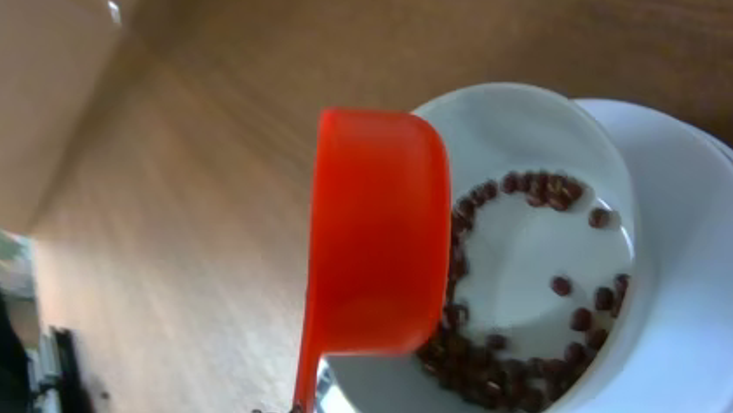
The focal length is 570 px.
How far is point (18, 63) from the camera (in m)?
0.84
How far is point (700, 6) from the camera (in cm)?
23.2
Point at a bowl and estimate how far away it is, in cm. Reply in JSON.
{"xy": [524, 133], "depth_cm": 20.0}
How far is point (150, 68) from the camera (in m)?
0.73
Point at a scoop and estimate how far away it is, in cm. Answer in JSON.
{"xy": [380, 230], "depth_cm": 10.3}
